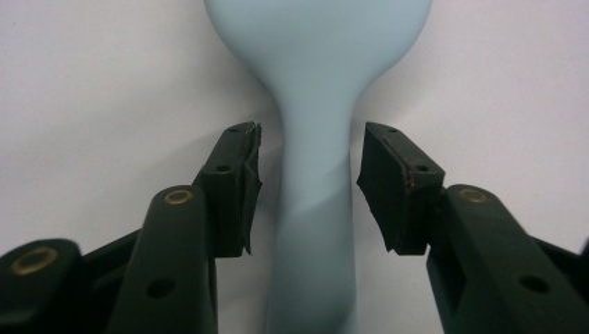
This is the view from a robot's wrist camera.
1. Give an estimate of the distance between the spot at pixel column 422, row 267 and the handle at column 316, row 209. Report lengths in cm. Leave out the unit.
5.9
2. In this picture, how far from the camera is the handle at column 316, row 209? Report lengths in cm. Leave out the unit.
8.1
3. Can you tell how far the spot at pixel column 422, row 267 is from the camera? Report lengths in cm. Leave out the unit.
11.3
